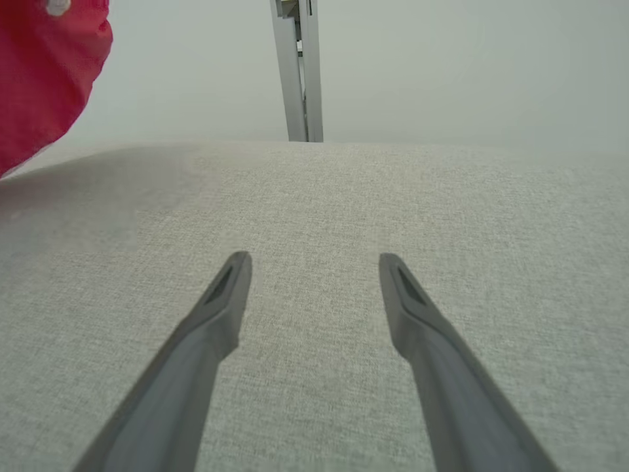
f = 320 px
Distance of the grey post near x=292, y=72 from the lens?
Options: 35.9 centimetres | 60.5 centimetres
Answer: 60.5 centimetres
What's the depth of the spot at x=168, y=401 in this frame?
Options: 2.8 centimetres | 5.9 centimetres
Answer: 5.9 centimetres
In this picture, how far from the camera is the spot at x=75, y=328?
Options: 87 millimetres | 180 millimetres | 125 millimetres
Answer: 180 millimetres
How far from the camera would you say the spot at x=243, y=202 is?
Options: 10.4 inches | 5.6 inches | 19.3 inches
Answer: 10.4 inches
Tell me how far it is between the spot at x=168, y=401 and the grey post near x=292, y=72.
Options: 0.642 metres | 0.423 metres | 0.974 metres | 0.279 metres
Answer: 0.642 metres
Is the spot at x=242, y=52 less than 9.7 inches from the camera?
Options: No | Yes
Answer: No
